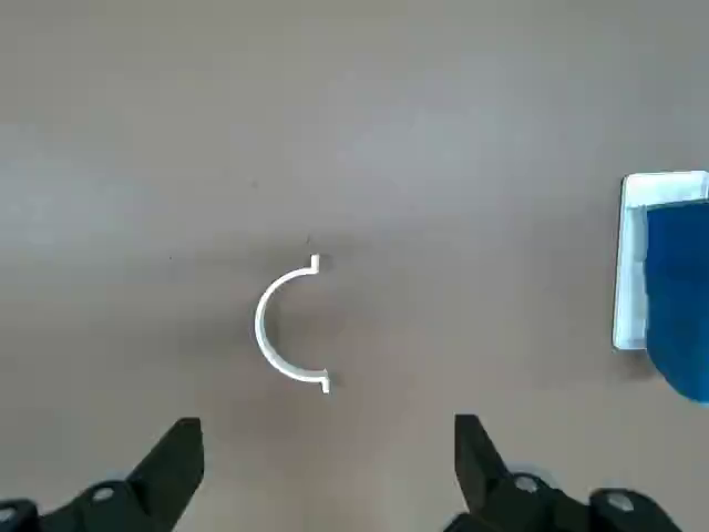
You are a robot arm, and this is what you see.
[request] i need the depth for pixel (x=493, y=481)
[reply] 10.1 cm
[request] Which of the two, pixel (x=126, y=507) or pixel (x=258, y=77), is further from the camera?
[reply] pixel (x=258, y=77)
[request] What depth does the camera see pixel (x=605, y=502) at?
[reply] 8.8 cm
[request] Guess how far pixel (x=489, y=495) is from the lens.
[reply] 9.4 cm
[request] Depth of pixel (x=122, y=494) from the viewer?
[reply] 9.5 cm
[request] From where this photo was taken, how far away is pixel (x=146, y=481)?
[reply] 10.6 cm
